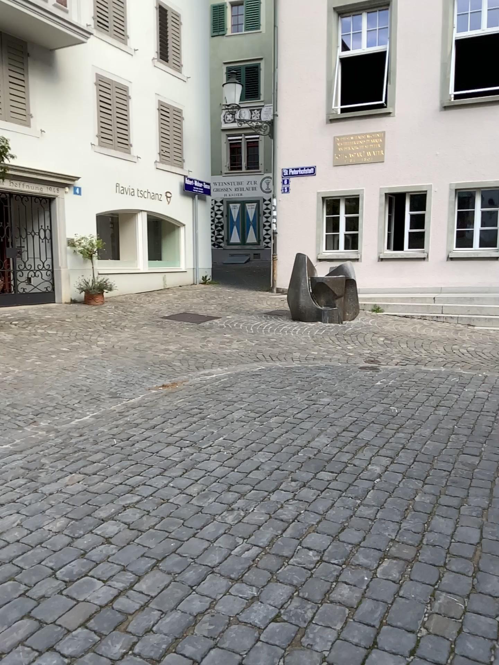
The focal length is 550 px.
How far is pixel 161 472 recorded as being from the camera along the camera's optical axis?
3445mm

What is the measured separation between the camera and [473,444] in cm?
393

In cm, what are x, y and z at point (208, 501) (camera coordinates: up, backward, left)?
(-95, -306, 24)

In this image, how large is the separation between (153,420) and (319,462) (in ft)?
4.95

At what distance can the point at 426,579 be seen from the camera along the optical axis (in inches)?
92.7

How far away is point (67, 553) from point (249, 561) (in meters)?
0.84

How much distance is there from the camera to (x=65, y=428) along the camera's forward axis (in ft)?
14.0

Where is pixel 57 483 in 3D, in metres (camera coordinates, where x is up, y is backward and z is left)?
(-0.91, -3.29, 1.15)

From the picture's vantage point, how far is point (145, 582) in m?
2.31

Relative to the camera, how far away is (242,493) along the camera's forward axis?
3.15 metres

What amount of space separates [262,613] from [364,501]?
1.11 metres

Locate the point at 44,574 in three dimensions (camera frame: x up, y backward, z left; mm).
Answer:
(-1051, -2383, 890)

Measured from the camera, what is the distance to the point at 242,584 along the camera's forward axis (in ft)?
7.54

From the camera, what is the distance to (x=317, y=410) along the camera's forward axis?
4.76 m

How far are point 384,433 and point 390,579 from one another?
74.6 inches

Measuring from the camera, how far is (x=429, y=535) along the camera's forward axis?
270cm
